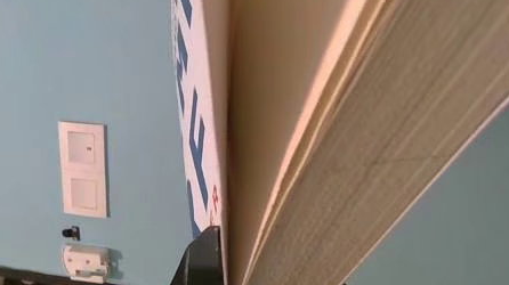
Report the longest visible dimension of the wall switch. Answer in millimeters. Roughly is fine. 152 mm
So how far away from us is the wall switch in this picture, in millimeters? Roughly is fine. 756 mm
